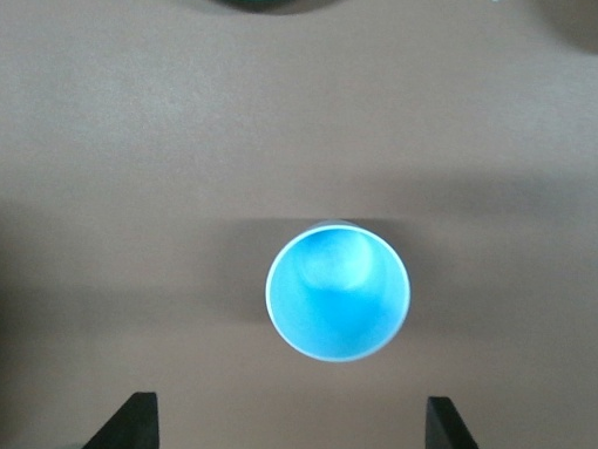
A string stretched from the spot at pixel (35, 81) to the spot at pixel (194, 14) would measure 11.4 centimeters.
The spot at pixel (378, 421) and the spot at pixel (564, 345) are 15.3 centimeters apart.
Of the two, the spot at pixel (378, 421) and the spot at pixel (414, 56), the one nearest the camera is the spot at pixel (414, 56).
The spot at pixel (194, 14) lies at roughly 30.0 centimeters from the camera.
